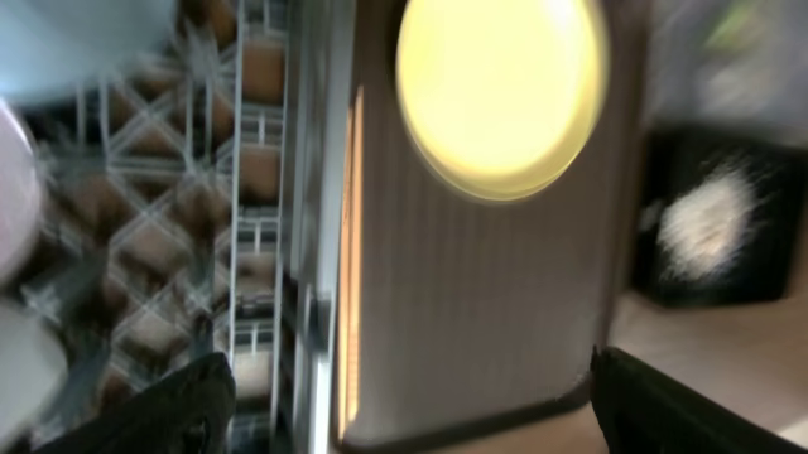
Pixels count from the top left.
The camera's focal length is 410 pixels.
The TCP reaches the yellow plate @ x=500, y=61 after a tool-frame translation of 7.3 cm to the right, 4.9 cm up and 27.4 cm forward.
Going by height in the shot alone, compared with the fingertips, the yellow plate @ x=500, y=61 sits higher.
